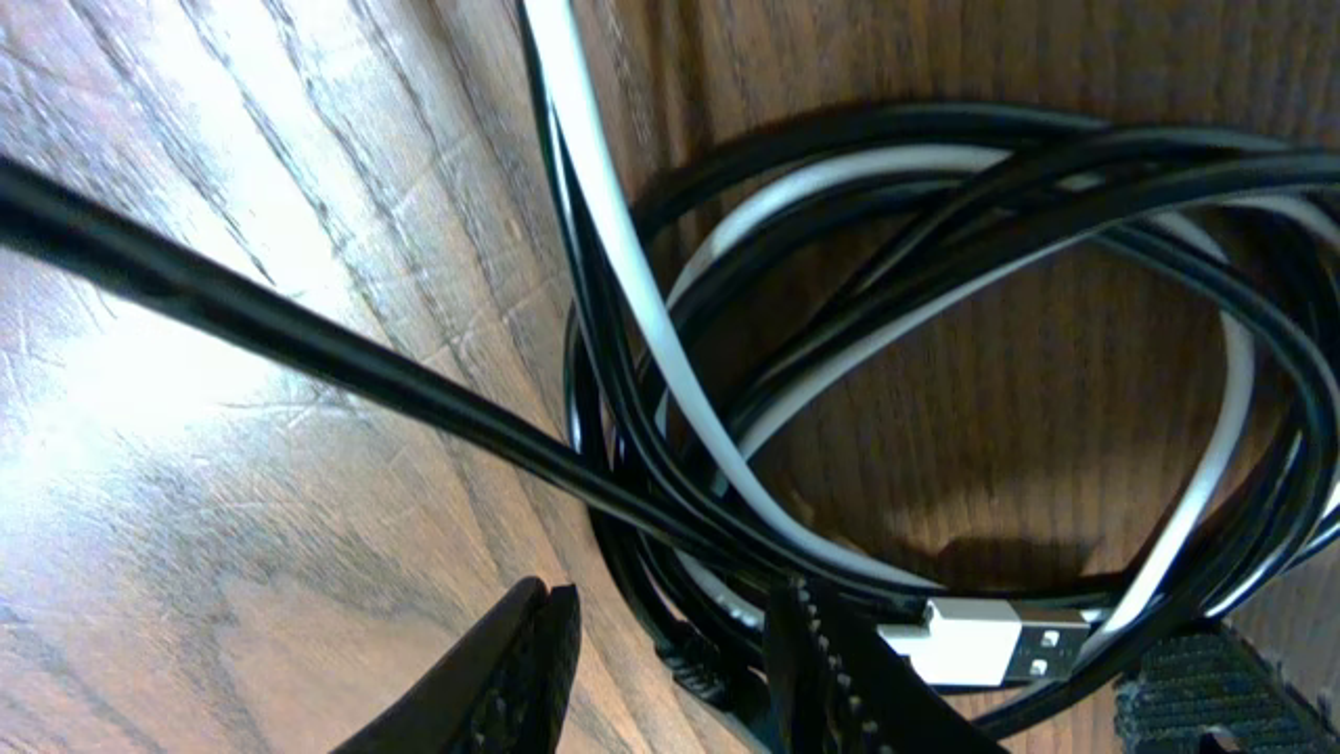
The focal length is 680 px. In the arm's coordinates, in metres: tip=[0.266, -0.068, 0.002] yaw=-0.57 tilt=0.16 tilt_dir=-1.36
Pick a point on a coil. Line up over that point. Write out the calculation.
Coil: at (945, 231)
Spot straight below the gripper: (662, 565)
Offset right in the picture: about 0.033 m
Offset up in the picture: about 0.053 m
Picture right, in the arm's axes = (cos(yaw), sin(yaw)) = (cos(-0.57), sin(-0.57)) = (0.842, -0.540)
Picture up, in the arm's axes = (-sin(yaw), cos(yaw)) = (0.540, 0.842)
Move = offset right * picture right + offset up * picture up = 0.033 * (0.842, -0.540) + 0.053 * (0.540, 0.842) = (0.056, 0.027) m
Goal = tip + move = (0.266, -0.068) + (0.056, 0.027) = (0.322, -0.041) m
Distance to move = sqrt(0.056^2 + 0.027^2) = 0.062 m
Already lined up (within 0.02 m)? 0.062 >= 0.02, so no
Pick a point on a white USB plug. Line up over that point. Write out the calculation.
White USB plug: at (985, 641)
Spot straight below the gripper: (662, 565)
Offset right in the picture: about 0.052 m
Offset up in the picture: about -0.014 m
Picture right, in the arm's axes = (cos(yaw), sin(yaw)) = (cos(-0.57), sin(-0.57)) = (0.842, -0.540)
Picture up, in the arm's axes = (-sin(yaw), cos(yaw)) = (0.540, 0.842)
Move = offset right * picture right + offset up * picture up = 0.052 * (0.842, -0.540) + (-0.014) * (0.540, 0.842) = (0.036, -0.040) m
Goal = tip + move = (0.266, -0.068) + (0.036, -0.040) = (0.302, -0.108) m
Distance to move = sqrt(0.036^2 + (-0.040)^2) = 0.054 m
Already lined up (within 0.02 m)? 0.054 >= 0.02, so no
